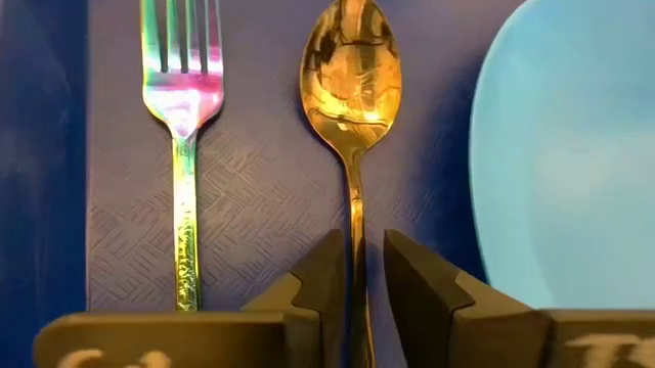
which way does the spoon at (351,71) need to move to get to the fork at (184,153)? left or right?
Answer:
left
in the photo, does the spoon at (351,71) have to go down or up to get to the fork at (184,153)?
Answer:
down
